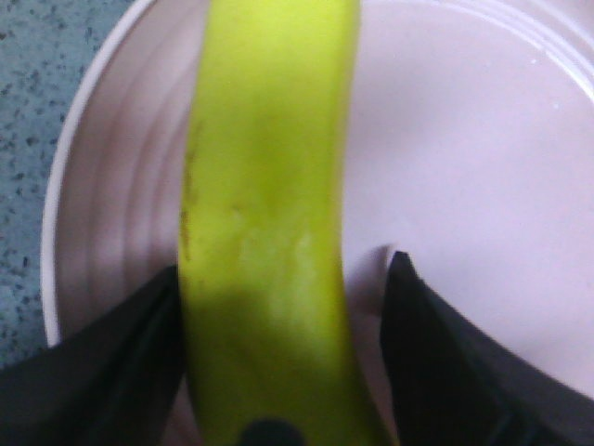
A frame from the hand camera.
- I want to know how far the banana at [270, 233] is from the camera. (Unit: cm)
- The banana at [270, 233] sits about 9.5 centimetres away.
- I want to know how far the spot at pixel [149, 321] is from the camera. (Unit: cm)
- The spot at pixel [149, 321] sits about 9.1 centimetres away.
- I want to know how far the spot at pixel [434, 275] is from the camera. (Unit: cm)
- The spot at pixel [434, 275] sits about 13.9 centimetres away.
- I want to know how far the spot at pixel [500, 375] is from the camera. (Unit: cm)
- The spot at pixel [500, 375] sits about 7.5 centimetres away.
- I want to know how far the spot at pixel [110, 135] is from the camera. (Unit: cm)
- The spot at pixel [110, 135] sits about 11.5 centimetres away.
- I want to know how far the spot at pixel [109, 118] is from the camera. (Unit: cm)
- The spot at pixel [109, 118] sits about 11.4 centimetres away.
